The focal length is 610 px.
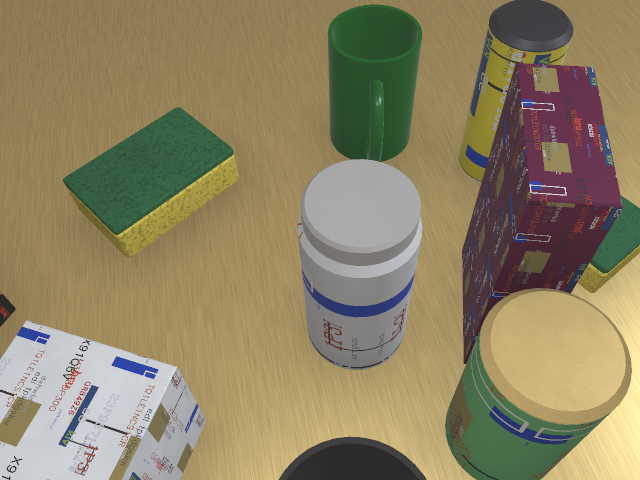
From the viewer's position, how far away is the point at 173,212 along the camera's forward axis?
1.492 feet

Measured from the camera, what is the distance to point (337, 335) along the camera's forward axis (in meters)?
0.354

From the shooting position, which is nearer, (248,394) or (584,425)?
(584,425)

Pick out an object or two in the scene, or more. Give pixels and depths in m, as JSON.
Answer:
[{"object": "mug", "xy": [373, 80], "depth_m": 0.428}, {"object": "jar", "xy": [358, 260], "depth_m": 0.289}]

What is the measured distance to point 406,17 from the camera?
17.65 inches

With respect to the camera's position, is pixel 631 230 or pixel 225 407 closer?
pixel 225 407

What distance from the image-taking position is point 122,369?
31.1 cm

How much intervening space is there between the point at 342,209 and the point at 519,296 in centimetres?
9.3

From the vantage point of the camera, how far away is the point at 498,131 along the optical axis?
0.340m

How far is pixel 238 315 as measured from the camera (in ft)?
1.381

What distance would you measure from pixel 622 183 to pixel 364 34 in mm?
235

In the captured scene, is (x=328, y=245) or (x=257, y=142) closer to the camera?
(x=328, y=245)

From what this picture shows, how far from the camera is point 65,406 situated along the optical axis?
30.0 centimetres

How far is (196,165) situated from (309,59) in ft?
0.621

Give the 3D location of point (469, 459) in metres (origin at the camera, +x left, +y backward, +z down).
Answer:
(-0.083, -0.336, 0.122)

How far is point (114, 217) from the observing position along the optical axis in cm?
42.8

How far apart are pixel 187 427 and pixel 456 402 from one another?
15.3 centimetres

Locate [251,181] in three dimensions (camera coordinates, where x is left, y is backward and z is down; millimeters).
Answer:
(56, -492, -47)
